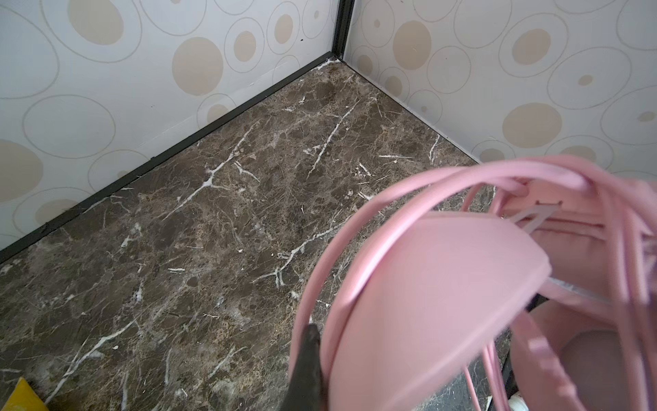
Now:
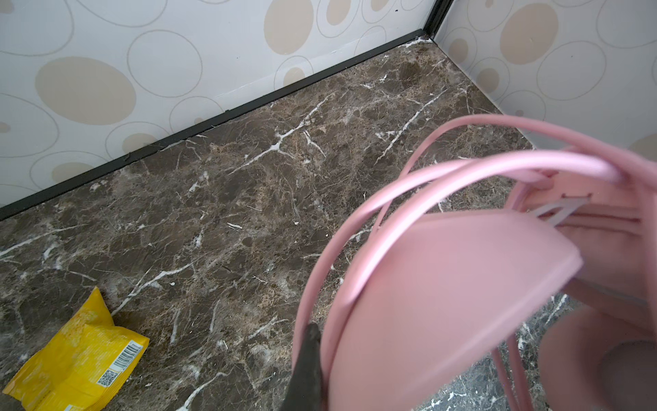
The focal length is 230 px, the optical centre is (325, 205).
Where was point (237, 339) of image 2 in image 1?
[197, 383]
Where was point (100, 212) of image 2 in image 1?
[16, 294]
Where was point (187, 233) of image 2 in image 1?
[125, 290]
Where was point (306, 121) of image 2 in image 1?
[235, 152]
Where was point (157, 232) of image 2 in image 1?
[90, 298]
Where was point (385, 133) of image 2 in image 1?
[312, 148]
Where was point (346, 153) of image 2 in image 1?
[279, 174]
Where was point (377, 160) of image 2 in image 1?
[309, 174]
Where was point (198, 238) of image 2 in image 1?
[138, 293]
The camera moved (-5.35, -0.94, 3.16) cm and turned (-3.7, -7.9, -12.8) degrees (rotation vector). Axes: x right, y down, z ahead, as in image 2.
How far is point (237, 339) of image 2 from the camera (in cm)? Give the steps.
In image 1: (197, 383)
Lens distortion: small, but non-square pixels can throw off triangulation
Depth by eye ≈ 33.5 cm
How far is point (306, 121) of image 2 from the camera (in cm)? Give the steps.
In image 1: (235, 152)
Lens distortion: small
With the camera's turn undone = (235, 152) rotated by (3.7, 7.9, 12.8) degrees = (283, 124)
Parallax in x = 283 - 306 = -23 px
Pixels from centre = 283 - 325 = -42 px
Depth = (focal length × move right - pixels from centre × move ahead) / parallax = (230 × (-5.35) - (-42) × 3.16) / (-23) = (-1230.5 - (-132.72)) / (-23) = -1097.78 / (-23) = 47.7 cm
